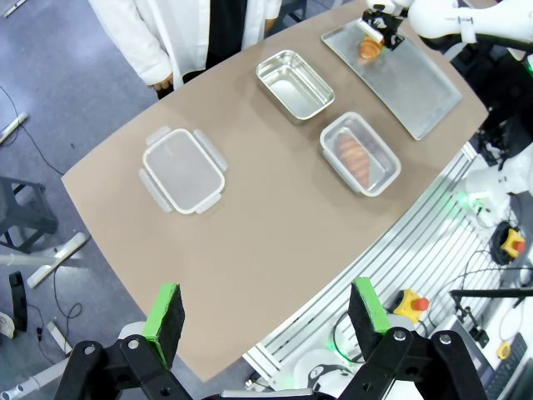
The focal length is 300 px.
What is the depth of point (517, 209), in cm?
93.2
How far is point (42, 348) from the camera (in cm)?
127.3
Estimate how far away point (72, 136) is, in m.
1.530
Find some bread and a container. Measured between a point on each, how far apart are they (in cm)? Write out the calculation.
Bread: pixel (352, 154), depth: about 71.2 cm
Container: pixel (293, 85), depth: about 74.0 cm
Gap in the image plane: about 23.3 cm
Depth gap = 74.0 - 71.2 = 2.8 cm
Distance = sqrt(gap in the image plane^2 + depth gap^2) = sqrt(23.3^2 + 2.8^2) = 23.5 cm
